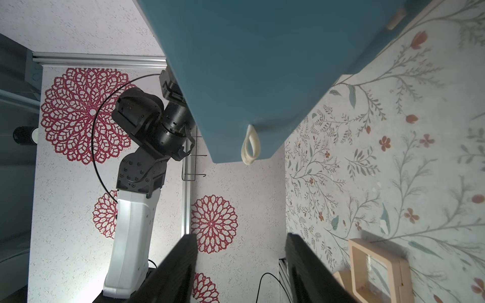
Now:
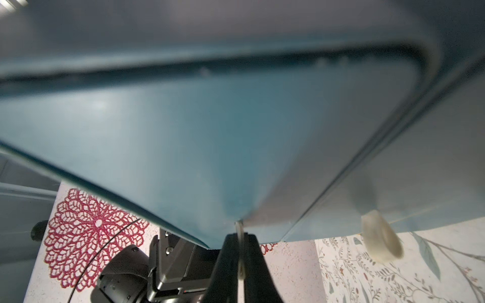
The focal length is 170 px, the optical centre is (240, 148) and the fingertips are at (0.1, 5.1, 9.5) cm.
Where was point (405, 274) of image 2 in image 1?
[337, 118]
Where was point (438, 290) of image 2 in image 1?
[351, 115]
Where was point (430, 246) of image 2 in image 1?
[355, 87]
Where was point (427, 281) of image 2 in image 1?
[347, 114]
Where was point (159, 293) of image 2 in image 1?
[172, 94]
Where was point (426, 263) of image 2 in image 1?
[350, 101]
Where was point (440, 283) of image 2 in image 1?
[353, 110]
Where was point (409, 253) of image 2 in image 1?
[343, 101]
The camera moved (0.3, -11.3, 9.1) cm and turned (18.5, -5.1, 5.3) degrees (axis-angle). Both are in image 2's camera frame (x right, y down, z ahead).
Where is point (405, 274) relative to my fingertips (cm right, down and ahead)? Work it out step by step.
In image 1: (337, 118)
Lens distortion: small, but non-square pixels can throw off triangulation
Depth ≈ 20.6 cm
Right of the camera ≈ 20.0 cm
Down from the camera ≈ 14.3 cm
Offset = (right, down, depth) - fingertips = (20.0, 14.3, 20.6) - (0.1, 5.1, 9.5) = (19.9, 9.2, 11.1) cm
Between the fingers? no
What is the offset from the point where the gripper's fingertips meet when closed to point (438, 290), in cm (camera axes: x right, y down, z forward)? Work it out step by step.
In image 1: (351, 115)
Lens distortion: small, but non-square pixels can throw off triangulation
Depth ≈ 17.1 cm
Right of the camera ≈ 20.0 cm
Down from the camera ≈ 13.4 cm
Offset = (right, down, depth) - fingertips = (20.0, 13.4, 17.1) - (0.1, 5.1, 9.5) = (19.9, 8.3, 7.6) cm
Between the fingers? no
